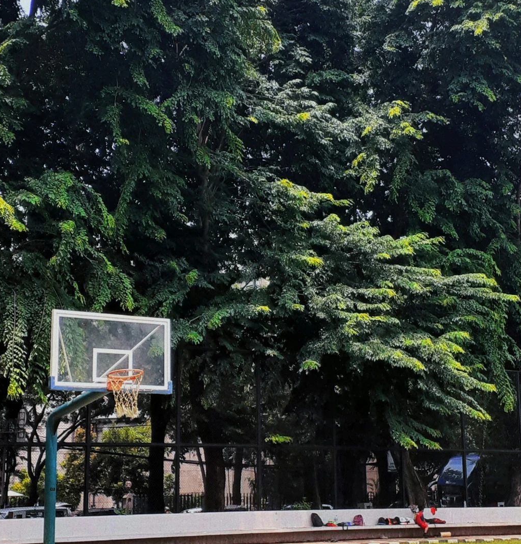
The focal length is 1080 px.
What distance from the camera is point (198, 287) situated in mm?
27728

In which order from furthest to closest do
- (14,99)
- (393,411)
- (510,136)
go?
1. (510,136)
2. (393,411)
3. (14,99)

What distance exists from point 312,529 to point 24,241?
9836mm

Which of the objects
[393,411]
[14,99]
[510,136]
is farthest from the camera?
[510,136]

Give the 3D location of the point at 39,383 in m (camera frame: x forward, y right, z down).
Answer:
(23.07, -4.64, 2.32)

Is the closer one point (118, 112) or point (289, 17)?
point (118, 112)

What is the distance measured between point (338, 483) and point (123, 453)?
21.0 ft

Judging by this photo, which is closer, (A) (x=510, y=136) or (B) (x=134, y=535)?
(B) (x=134, y=535)

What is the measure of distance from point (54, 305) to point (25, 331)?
3.02 ft

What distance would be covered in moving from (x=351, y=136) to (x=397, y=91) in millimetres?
4843

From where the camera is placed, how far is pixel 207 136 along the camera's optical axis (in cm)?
2856

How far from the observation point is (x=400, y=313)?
29435mm

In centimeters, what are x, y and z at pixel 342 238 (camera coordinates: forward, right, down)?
(2810, 214, -88)

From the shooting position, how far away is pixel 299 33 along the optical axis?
32.8 m

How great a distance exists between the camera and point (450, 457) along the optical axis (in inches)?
1239

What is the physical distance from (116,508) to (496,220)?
49.5 feet

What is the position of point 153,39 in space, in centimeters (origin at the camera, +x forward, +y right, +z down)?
(2503, -251, -544)

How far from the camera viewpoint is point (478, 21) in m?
30.8

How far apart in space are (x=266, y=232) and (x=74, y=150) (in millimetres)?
5430

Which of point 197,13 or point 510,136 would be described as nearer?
point 197,13

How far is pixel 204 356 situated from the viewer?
2724 cm

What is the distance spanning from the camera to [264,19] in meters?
27.5

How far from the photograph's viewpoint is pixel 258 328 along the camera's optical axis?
2805 centimetres
